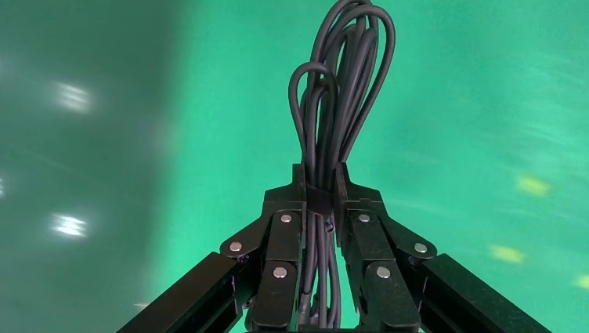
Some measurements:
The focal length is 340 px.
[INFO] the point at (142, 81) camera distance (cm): 32.4
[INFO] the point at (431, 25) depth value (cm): 23.6
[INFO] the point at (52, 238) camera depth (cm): 43.2
